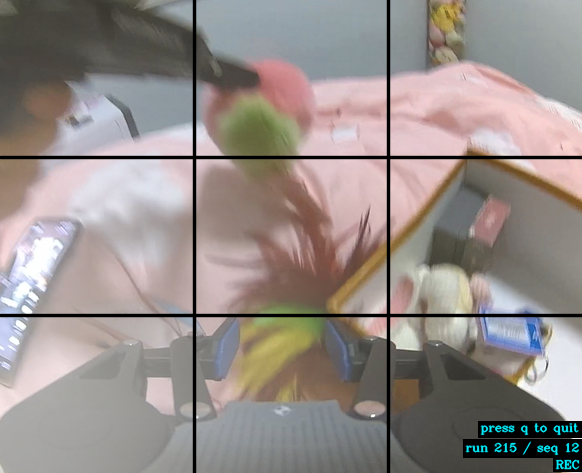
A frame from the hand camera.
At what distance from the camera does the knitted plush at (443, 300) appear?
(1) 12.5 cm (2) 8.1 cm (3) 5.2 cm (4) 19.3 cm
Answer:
4
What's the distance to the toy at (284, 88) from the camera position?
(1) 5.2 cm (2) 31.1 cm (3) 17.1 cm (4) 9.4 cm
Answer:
3
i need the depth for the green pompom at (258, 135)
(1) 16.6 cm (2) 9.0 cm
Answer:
1
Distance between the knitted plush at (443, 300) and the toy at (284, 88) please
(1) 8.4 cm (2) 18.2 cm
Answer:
2
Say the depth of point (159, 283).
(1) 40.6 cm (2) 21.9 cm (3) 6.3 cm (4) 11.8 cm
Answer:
2
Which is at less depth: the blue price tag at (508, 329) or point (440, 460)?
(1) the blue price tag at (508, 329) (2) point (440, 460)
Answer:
2
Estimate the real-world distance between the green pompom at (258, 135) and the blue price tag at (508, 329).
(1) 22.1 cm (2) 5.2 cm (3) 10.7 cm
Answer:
1
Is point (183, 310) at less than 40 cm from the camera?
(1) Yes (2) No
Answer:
1
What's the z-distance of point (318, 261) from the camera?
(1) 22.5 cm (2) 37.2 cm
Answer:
1
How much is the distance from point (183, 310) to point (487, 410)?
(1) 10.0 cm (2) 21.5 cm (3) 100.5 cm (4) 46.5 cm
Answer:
2
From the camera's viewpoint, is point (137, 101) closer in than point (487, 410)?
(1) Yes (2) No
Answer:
2
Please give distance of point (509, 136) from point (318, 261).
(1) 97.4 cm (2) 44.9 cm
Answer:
2
